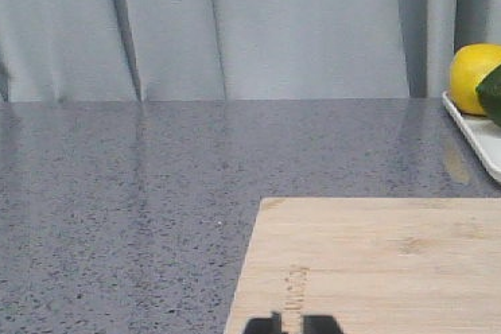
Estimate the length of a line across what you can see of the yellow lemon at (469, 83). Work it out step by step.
True size ≈ 6.3 cm
Edges: (457, 107), (491, 43)
Apparent size = √((491 - 457)² + (107 - 43)²) = 72 px
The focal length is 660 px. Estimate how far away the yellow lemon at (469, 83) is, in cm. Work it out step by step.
Distance = focal length × true size / apparent size = 660 × 6.3 / 72 = 57.8 cm
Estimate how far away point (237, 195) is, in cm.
43.7
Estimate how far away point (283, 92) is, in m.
0.686
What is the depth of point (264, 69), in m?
0.677
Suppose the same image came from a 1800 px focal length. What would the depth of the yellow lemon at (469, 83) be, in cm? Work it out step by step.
Distance = focal length × true size / apparent size = 1800 × 6.3 / 72 = 157.5 cm
